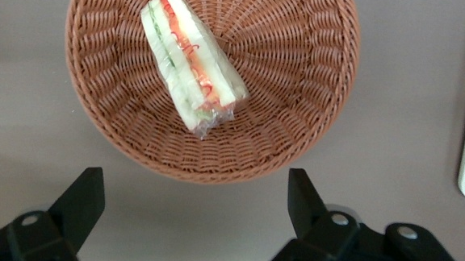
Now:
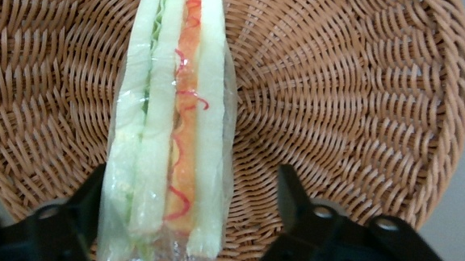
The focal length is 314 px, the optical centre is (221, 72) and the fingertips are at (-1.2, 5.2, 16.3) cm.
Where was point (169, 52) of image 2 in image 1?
[169, 35]
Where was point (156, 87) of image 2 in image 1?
[172, 53]
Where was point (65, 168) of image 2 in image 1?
[162, 135]
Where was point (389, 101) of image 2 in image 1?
[318, 18]
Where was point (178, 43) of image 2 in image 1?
[170, 28]
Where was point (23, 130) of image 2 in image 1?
[129, 125]
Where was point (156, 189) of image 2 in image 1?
[195, 89]
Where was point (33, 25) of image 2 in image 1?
[101, 69]
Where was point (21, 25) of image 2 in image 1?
[96, 72]
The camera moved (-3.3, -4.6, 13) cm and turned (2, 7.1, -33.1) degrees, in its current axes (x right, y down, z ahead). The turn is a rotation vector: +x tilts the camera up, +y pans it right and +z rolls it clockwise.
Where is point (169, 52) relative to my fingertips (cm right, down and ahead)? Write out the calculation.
Same point in image 1: (169, 35)
Lens distortion: small
Corrected for the turn = (169, 35) rotated by (-2, -7.1, 33.1) degrees = (157, 11)
Disparity in y = 11 - 52 = -41 px
Pixels from centre = 11 - 72 = -61 px
Depth = (focal length * move down - pixels from centre * move ahead) / disparity = (314 * (-4.6) - (-61) * 13) / (-41) = (-1444.4 - (-793)) / (-41) = -651.4 / (-41) = 15.9 cm
Right of the camera = (x - centre x) * depth / focal length = (169 - 221) * 15.9 / 314 = -2.6 cm
Down from the camera = (y - centre y) * depth / focal length = (52 - 72) * 15.9 / 314 = -1.0 cm
Offset = (right, down, depth) - fingertips = (-2.6, -1.0, 15.9) - (-1.2, 5.2, 16.3) = (-1.4, -6.2, -0.4) cm
Between the fingers? no
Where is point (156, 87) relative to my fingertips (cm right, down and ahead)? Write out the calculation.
Same point in image 1: (172, 53)
Lens distortion: small
Corrected for the turn = (172, 53) rotated by (-2, -7.1, 33.1) degrees = (149, 28)
Disparity in y = 28 - 87 = -59 px
Pixels from centre = 28 - 72 = -44 px
Depth = (focal length * move down - pixels from centre * move ahead) / disparity = (314 * (-4.6) - (-44) * 13) / (-59) = (-1444.4 - (-572)) / (-59) = -872.4 / (-59) = 14.8 cm
Right of the camera = (x - centre x) * depth / focal length = (156 - 221) * 14.8 / 314 = -3.1 cm
Down from the camera = (y - centre y) * depth / focal length = (87 - 72) * 14.8 / 314 = 0.7 cm
Offset = (right, down, depth) - fingertips = (-3.1, 0.7, 14.8) - (-1.2, 5.2, 16.3) = (-1.9, -4.5, -1.5) cm
Between the fingers? no
